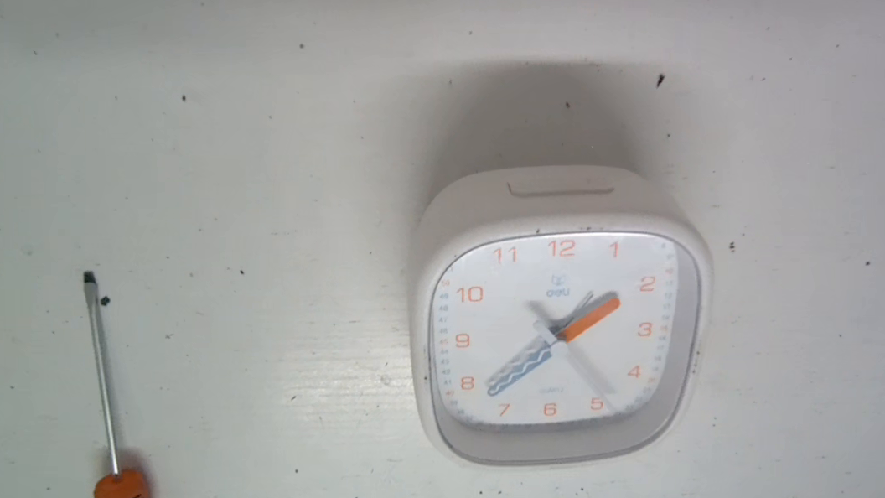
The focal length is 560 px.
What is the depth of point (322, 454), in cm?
22.2
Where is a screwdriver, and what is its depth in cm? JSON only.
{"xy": [121, 491], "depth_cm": 20.8}
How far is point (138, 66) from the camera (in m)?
0.176
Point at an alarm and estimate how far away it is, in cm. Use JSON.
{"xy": [562, 261], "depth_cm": 17.1}
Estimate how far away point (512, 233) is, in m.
0.159
